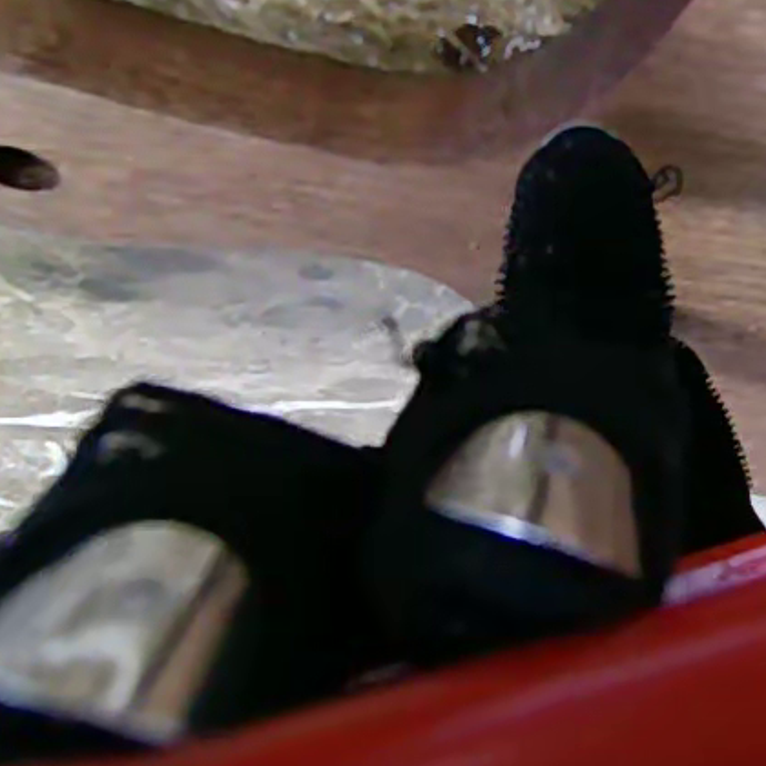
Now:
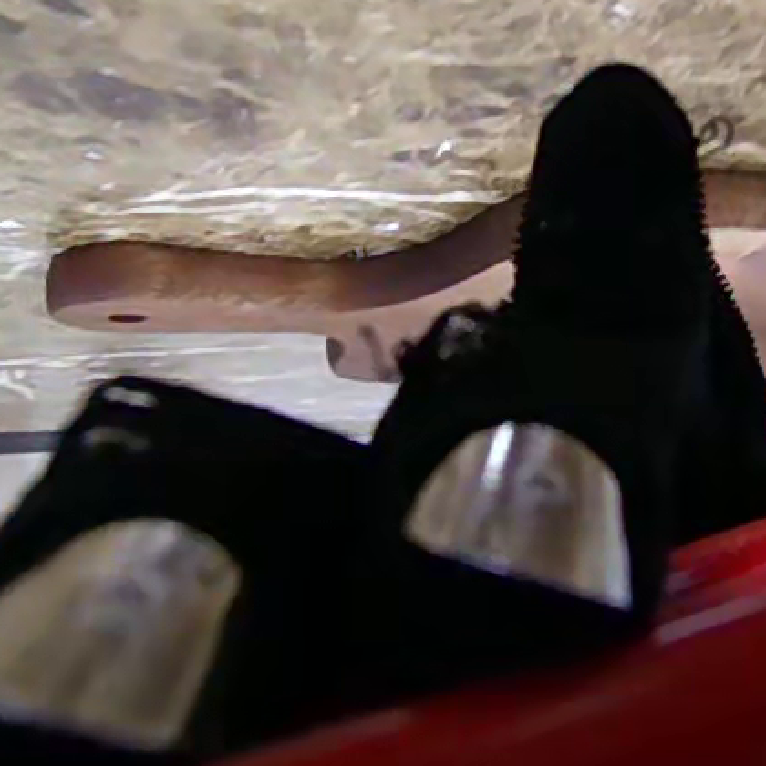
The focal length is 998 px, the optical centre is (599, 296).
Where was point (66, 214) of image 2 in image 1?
out of view
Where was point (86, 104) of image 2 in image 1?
out of view
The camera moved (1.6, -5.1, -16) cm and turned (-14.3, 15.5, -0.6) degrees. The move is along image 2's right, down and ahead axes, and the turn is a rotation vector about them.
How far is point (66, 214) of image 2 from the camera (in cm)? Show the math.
In image 1: out of view, so can't triangulate
Estimated depth: about 21.9 cm
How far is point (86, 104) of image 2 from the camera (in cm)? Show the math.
In image 1: out of view, so can't triangulate
Estimated depth: about 17.1 cm
